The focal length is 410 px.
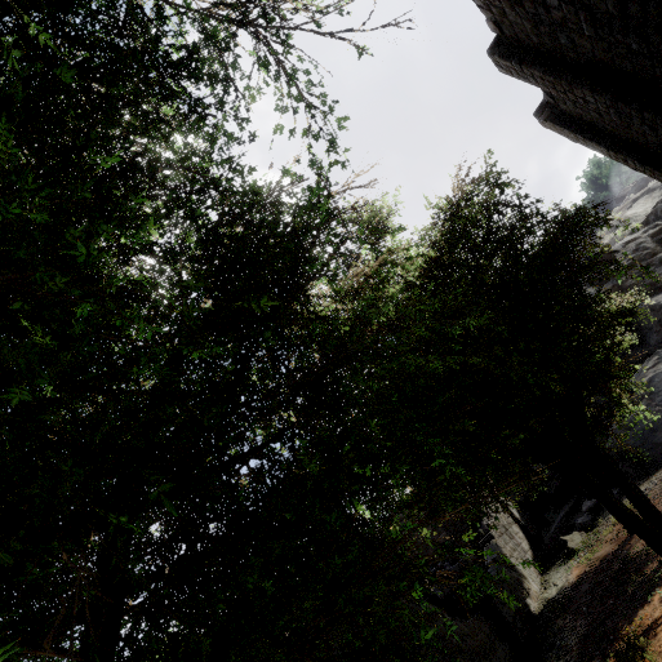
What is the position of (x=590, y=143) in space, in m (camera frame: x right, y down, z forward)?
(9.70, -7.02, 14.33)

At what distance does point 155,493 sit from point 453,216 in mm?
9268

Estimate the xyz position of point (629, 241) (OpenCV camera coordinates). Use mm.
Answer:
(19634, -5906, 25486)

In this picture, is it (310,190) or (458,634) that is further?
(458,634)

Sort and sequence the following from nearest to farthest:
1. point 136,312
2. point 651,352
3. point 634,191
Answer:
point 136,312 < point 651,352 < point 634,191

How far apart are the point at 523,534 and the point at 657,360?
11462 millimetres

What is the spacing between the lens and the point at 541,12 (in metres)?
7.57

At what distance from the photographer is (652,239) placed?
24.4 m

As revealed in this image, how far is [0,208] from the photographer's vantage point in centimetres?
141

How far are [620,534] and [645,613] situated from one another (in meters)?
6.40

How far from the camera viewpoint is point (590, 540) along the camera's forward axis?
17736 mm

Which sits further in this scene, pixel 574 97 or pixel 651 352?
pixel 651 352

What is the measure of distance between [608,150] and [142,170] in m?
16.5

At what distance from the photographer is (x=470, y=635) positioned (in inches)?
491

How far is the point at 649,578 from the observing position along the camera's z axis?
35.9 feet

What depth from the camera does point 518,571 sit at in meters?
18.1

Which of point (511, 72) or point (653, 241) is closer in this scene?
point (511, 72)

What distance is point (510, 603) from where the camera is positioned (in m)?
2.37

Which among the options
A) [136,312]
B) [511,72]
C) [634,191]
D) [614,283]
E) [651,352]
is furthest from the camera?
[634,191]

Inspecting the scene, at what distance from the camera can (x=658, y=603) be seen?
10.2 m

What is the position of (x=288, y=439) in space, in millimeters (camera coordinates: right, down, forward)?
(-308, 799, 3192)

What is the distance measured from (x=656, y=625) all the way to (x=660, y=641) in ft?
2.17

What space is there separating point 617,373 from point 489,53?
397 inches
